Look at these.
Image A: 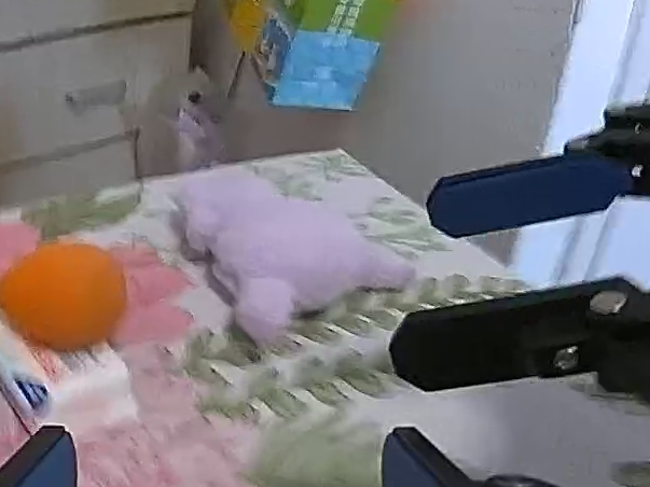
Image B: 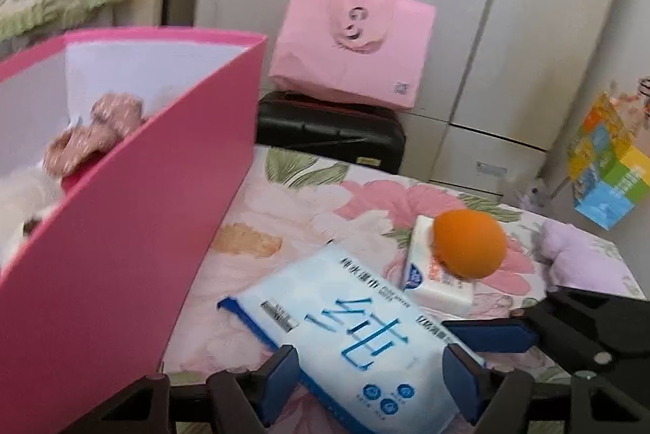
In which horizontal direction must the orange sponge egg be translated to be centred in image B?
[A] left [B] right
A
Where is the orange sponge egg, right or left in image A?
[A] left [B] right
A
